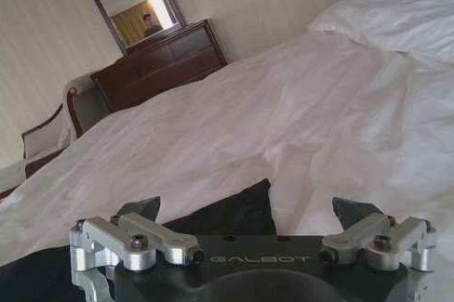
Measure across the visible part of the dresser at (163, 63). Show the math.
True span: about 114.2 cm
Edges: (100, 89), (216, 42)
Span in the image = sqrt((216 - 100)^2 + (89 - 42)^2) = 125 px
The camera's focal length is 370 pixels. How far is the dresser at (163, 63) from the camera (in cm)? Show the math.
Distance = focal length * true span / span in the image = 370 * 114.2 / 125 = 338.0 cm
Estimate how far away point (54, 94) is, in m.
3.80
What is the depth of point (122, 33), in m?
3.59
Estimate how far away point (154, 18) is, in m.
3.56
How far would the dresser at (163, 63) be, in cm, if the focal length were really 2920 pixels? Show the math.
Distance = focal length * true span / span in the image = 2920 * 114.2 / 125 = 2667.7 cm
